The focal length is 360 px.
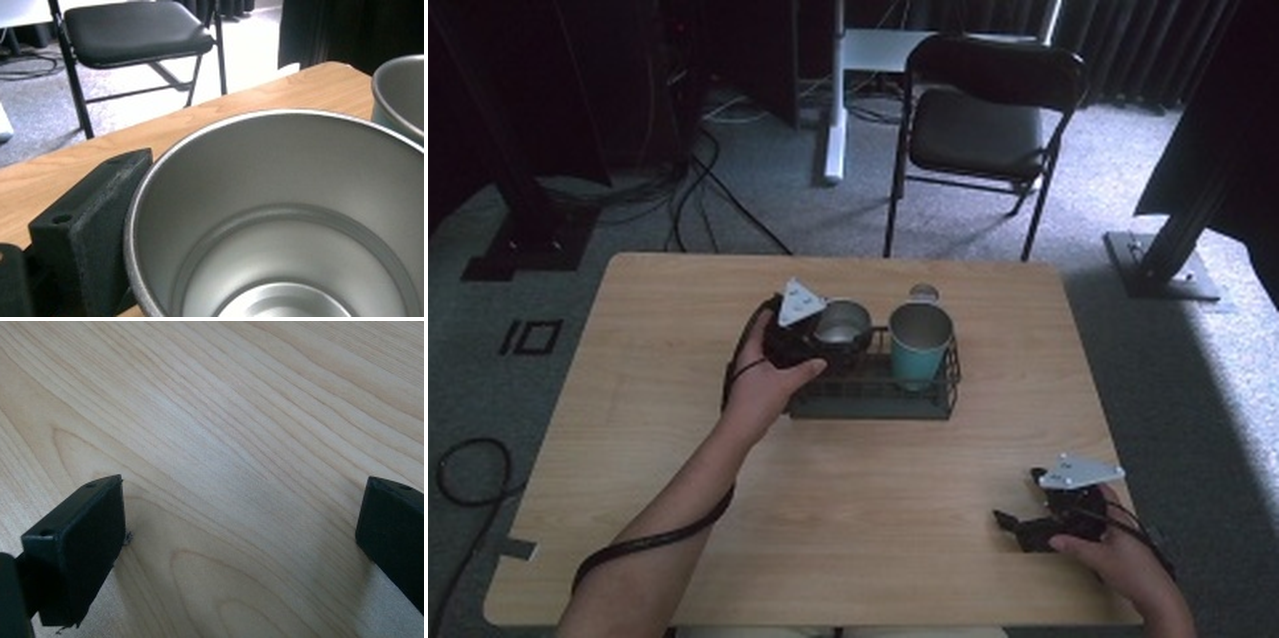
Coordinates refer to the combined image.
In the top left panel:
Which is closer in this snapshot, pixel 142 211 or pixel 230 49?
pixel 142 211

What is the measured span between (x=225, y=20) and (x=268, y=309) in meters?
2.474

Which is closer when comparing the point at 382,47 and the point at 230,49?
the point at 382,47

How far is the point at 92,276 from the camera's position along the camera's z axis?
7.2 cm

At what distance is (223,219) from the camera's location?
4.09 inches

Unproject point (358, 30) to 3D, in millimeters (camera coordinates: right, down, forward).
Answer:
(625, -549, 1468)

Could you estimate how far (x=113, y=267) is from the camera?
0.262ft

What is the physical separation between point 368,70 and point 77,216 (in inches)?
64.01

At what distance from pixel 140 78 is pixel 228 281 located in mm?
1703

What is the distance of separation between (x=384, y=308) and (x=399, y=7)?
1465 mm

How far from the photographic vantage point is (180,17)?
44.96 inches

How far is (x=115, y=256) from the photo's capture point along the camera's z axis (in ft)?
0.263

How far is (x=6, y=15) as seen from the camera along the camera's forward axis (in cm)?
155.0

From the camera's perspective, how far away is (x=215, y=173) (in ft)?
0.322

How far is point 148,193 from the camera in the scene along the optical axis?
0.083 metres

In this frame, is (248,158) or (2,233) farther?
(2,233)

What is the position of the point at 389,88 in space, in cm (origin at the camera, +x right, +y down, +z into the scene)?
(8.1, -3.2, 15.5)
